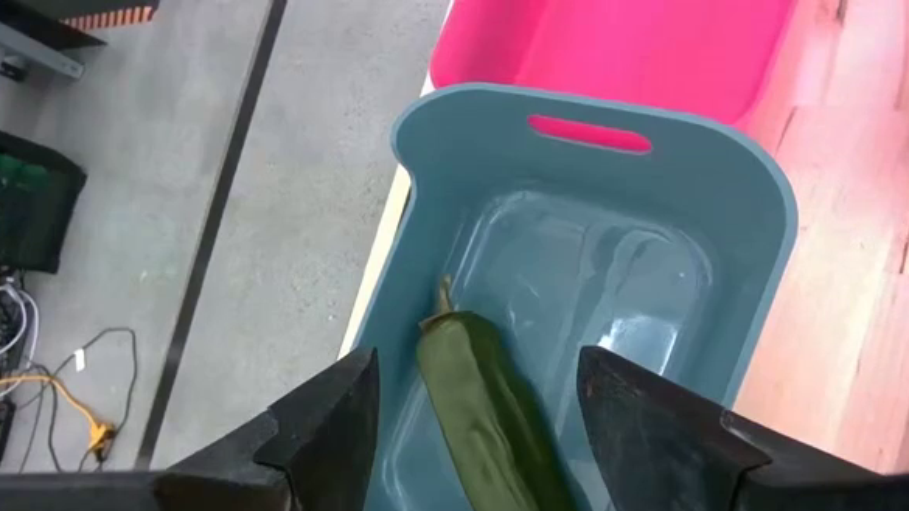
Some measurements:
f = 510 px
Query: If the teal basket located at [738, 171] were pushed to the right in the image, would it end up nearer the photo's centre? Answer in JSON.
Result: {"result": "no"}
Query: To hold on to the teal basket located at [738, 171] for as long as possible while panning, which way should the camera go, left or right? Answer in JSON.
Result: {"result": "right"}
